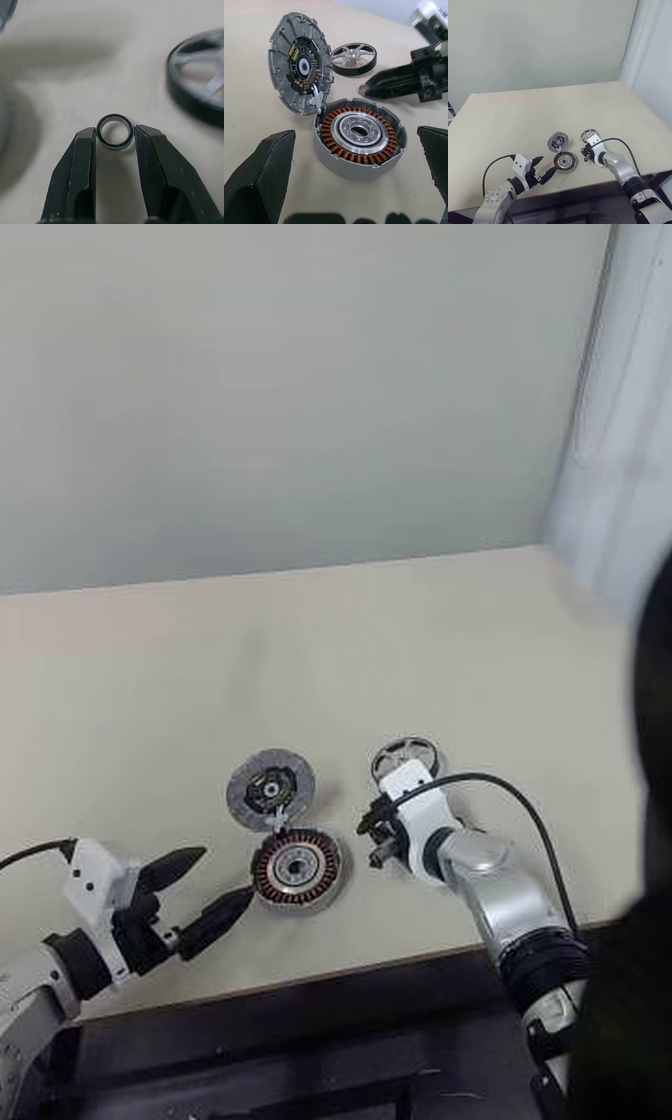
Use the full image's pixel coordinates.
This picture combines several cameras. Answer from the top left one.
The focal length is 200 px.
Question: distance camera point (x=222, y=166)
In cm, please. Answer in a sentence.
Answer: In camera coordinates, point (x=222, y=166) has a depth of 10.6 cm.

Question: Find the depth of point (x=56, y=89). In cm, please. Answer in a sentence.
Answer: Point (x=56, y=89) lies at roughly 13.3 cm from the camera.

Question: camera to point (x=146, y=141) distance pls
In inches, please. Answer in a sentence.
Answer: From the viewpoint of this photo, point (x=146, y=141) is 3.2 in away.

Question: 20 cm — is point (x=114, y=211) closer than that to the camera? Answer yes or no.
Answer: Yes.

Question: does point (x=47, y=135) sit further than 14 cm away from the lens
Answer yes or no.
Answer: No.

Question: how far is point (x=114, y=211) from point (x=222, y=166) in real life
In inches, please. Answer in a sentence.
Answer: A string stretched from point (x=222, y=166) to point (x=114, y=211) would measure 2.4 in.

